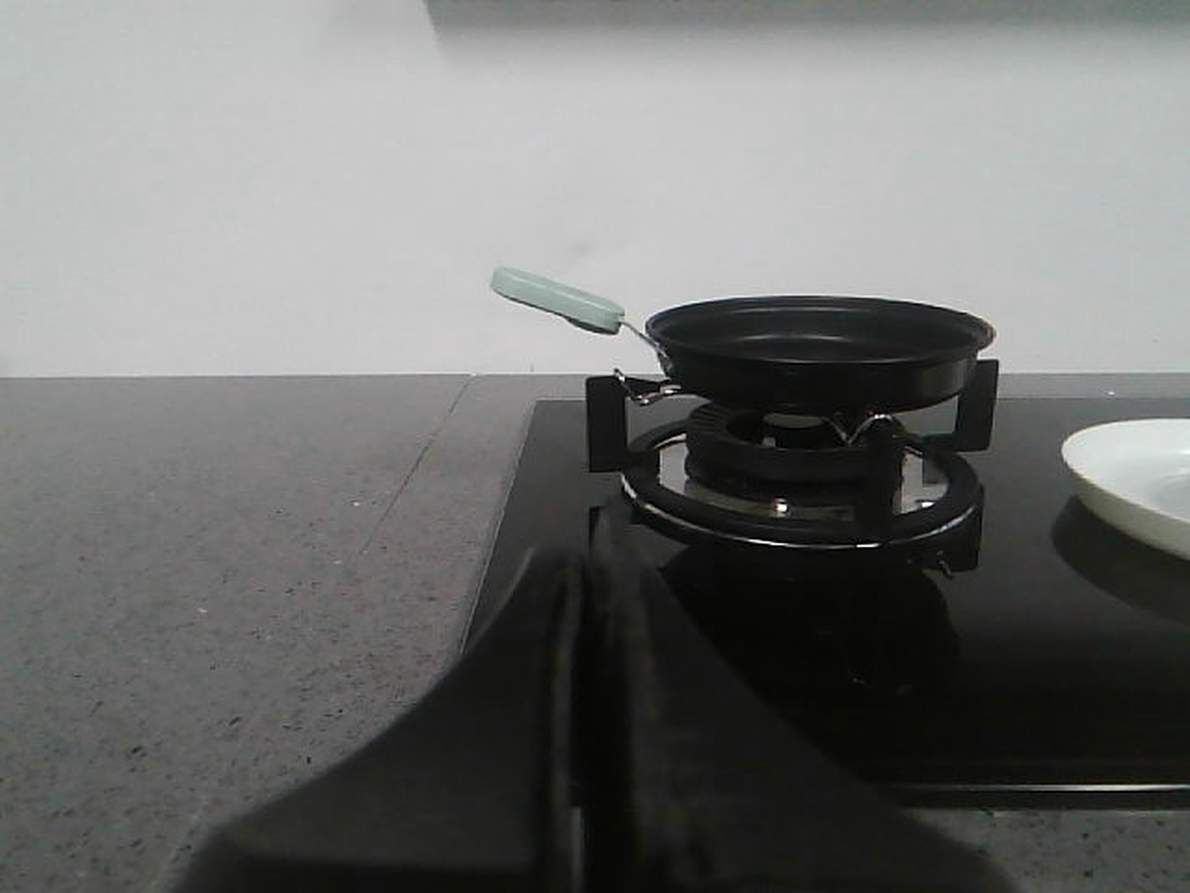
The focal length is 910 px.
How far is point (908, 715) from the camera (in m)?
0.28
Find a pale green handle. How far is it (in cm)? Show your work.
Location: (584, 307)
Edges: (493, 278), (621, 322)
Size in pixels = sqrt((621 - 493)^2 + (322 - 278)^2) = 135 px
Actual size ≈ 6.0 cm
Depth = focal length * actual size / size in pixels = 910 * 6.0 / 135 = 40.4 cm
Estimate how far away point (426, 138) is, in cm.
68.4
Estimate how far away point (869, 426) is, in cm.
40.8
